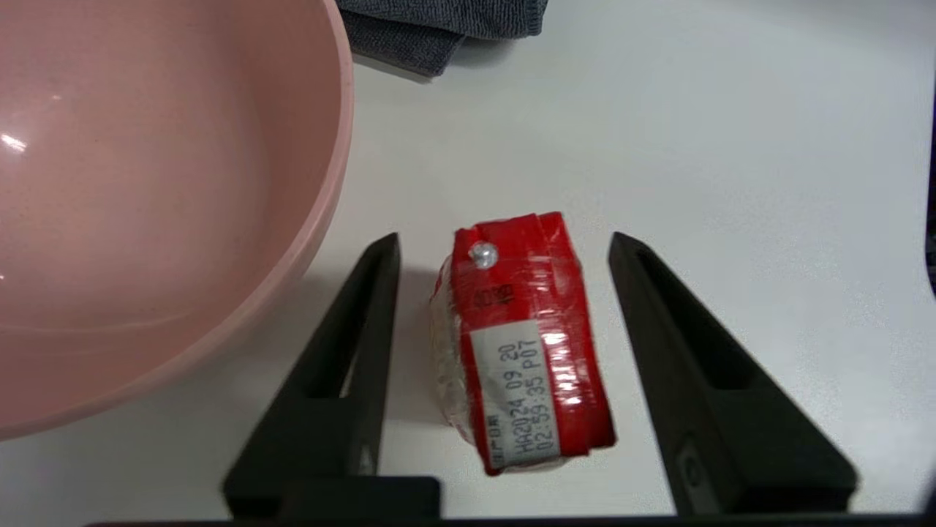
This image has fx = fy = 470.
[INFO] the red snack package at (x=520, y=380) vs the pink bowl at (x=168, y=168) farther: pink bowl
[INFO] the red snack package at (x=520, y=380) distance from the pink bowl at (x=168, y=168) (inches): 6.2
